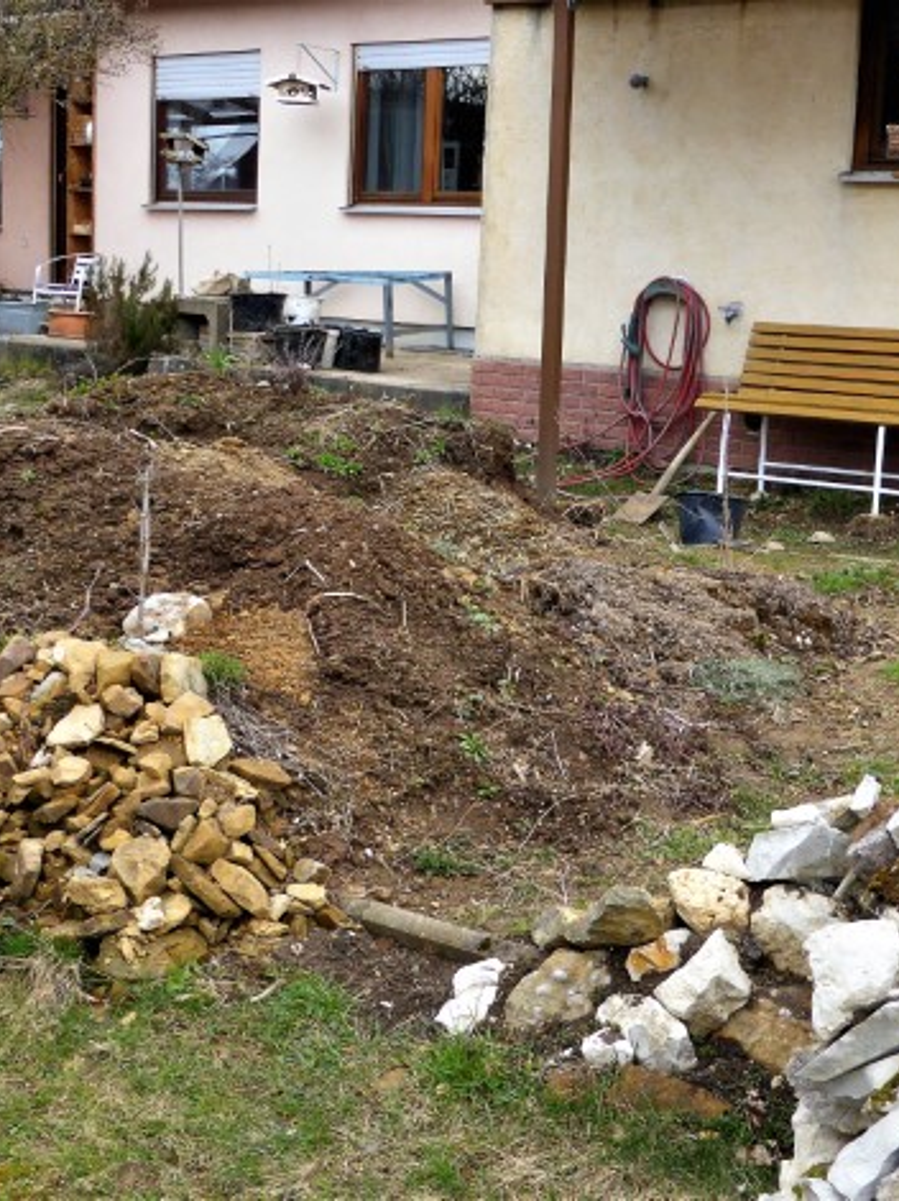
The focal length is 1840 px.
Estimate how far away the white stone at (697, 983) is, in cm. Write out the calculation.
Endpoints: (667, 1011), (735, 945)
Real size ~ 20.6 cm
Size in the image = sqrt((735 - 667)**2 + (1011 - 945)**2) = 95 px
Depth = focal length * real size / size in the image = 1840 * 20.6 / 95 = 399.0 cm
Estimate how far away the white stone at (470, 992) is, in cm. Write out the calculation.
Endpoints: (490, 958), (455, 1035)
Real size ~ 20.2 cm
Size in the image = sqrt((490 - 455)**2 + (1035 - 958)**2) = 85 px
Depth = focal length * real size / size in the image = 1840 * 20.2 / 85 = 437.3 cm
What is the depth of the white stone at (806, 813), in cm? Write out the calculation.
Endpoints: (769, 823), (850, 810)
Real size ~ 19.8 cm
Size in the image = sqrt((850 - 769)**2 + (823 - 810)**2) = 82 px
Depth = focal length * real size / size in the image = 1840 * 19.8 / 82 = 444.3 cm
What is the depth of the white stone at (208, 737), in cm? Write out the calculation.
Endpoints: (211, 713), (211, 767)
Real size ~ 15.3 cm
Size in the image = 767 - 713 = 54 px
Depth = focal length * real size / size in the image = 1840 * 15.3 / 54 = 521.3 cm
